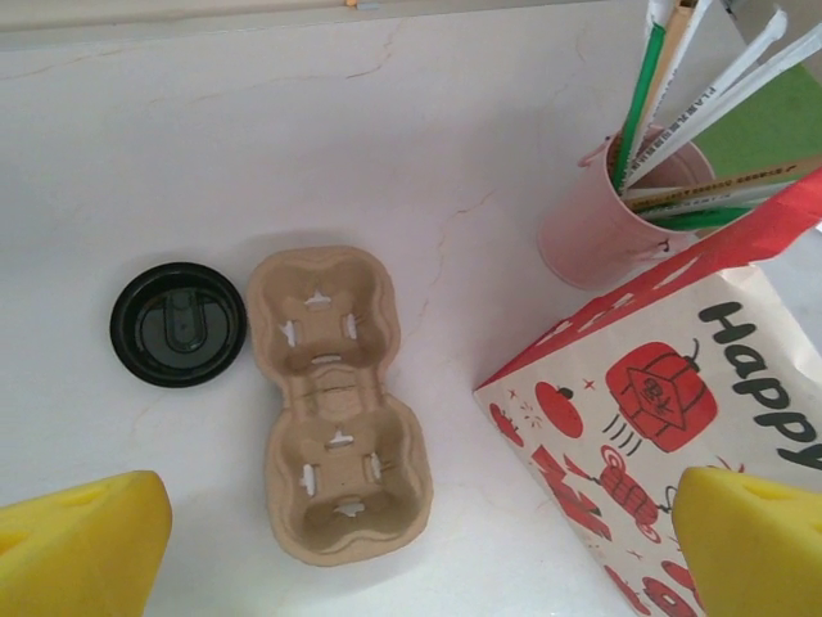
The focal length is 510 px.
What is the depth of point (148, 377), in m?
0.343
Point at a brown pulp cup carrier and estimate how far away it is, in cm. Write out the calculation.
Pixel: (349, 489)
Opposite edges: (314, 248), (359, 560)
Size in the image = sqrt((359 - 314)^2 + (560 - 248)^2) = 315 px
True size: about 21.1 cm
Distance from the camera = focal length * true size / size in the image = 510 * 21.1 / 315 = 34.2 cm
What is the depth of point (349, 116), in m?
0.469
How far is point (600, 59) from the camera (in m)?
0.562
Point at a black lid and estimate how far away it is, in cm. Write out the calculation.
Pixel: (177, 318)
Opposite edges: (178, 262), (178, 387)
Size in the image = 387 - 262 = 125 px
True size: about 8.9 cm
Distance from the camera = focal length * true size / size in the image = 510 * 8.9 / 125 = 36.3 cm
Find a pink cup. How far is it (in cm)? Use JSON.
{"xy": [595, 241], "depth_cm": 39.4}
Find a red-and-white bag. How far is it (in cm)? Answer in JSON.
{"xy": [686, 369], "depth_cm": 20.0}
